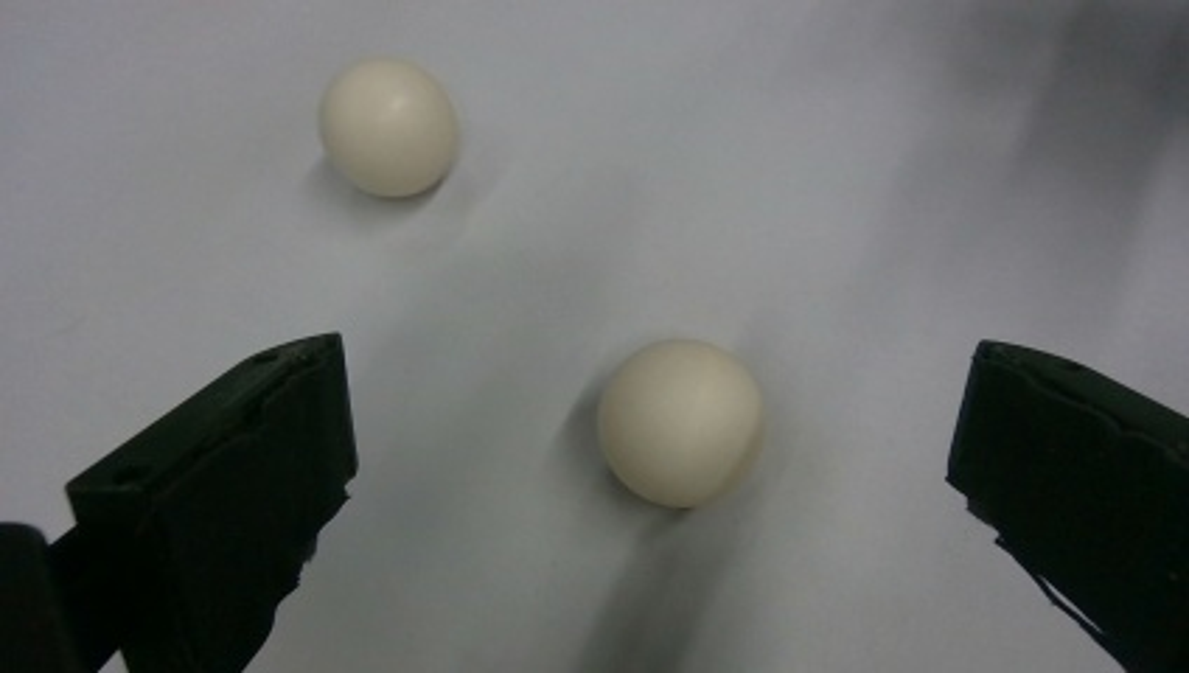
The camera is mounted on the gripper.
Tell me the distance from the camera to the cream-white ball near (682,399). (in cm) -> 13.1 cm
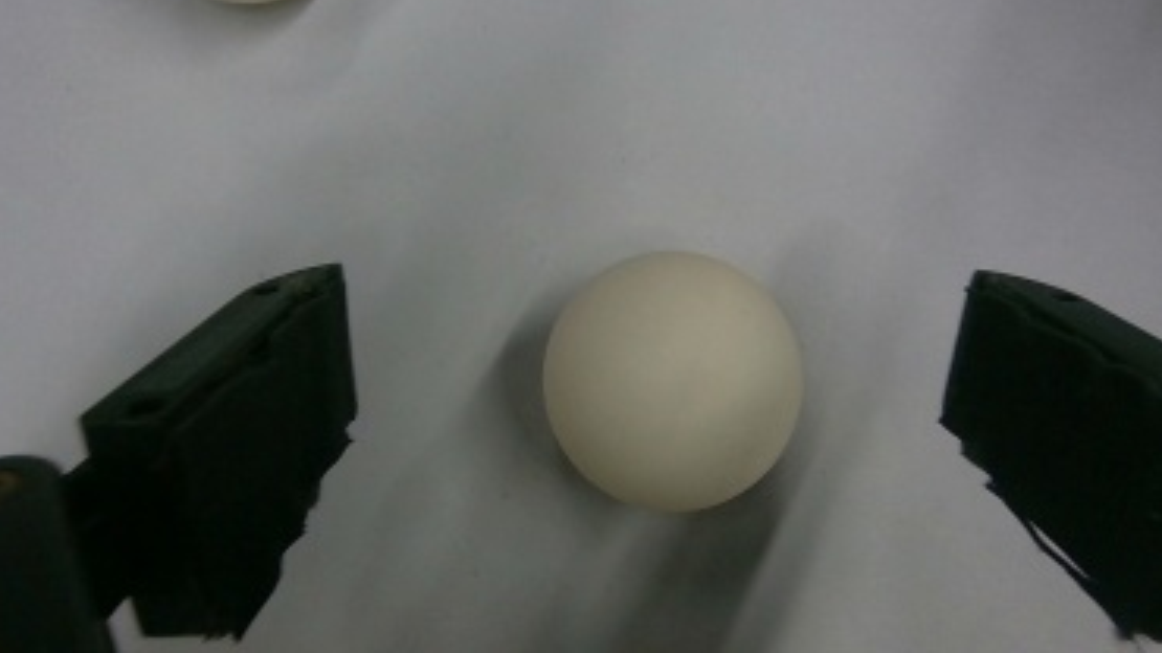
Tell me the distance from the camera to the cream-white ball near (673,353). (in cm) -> 9.1 cm
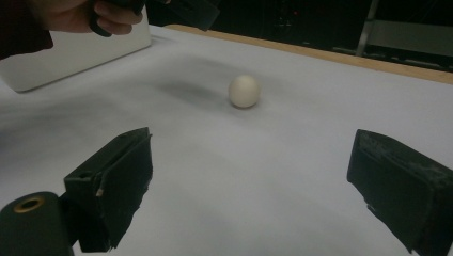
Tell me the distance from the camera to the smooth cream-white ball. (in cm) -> 27.5 cm
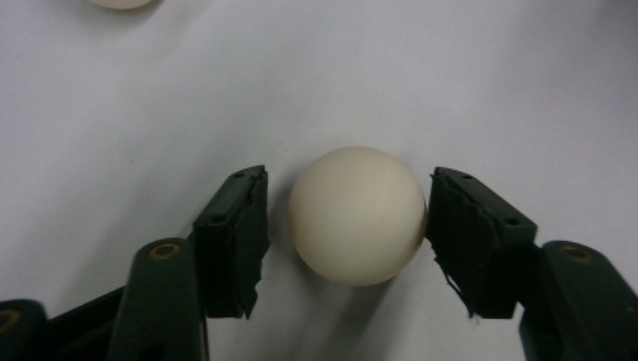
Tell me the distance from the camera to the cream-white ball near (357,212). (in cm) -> 8.1 cm
